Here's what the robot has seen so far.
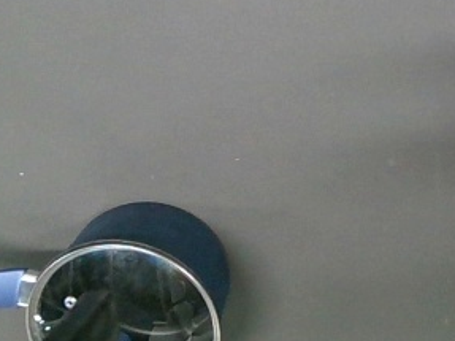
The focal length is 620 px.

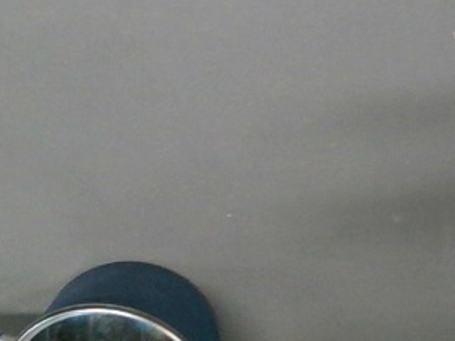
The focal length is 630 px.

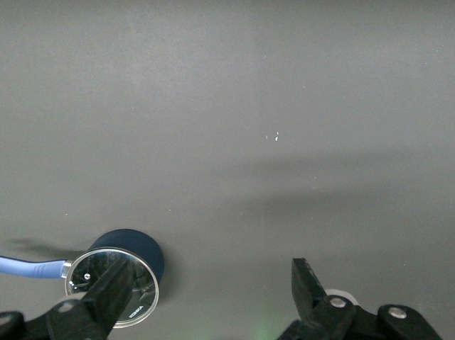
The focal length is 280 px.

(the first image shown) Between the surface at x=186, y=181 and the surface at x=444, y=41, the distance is 27.4 centimeters.
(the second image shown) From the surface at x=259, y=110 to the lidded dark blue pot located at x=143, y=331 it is 19.9 centimeters.
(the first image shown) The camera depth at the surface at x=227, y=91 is 56.1 centimeters.
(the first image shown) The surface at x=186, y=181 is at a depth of 60.5 centimeters.
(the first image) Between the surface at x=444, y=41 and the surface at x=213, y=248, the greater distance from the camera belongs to the surface at x=213, y=248.
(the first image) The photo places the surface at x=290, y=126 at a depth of 56.3 centimeters.
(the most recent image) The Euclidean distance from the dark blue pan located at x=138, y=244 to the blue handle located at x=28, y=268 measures 20.2 centimeters.
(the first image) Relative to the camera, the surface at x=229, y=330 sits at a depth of 66.5 centimeters.
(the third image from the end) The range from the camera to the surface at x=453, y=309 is 60.9 centimeters.
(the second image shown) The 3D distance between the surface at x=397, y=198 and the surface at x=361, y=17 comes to 15.5 centimeters.
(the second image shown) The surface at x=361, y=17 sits 47.7 centimeters from the camera.
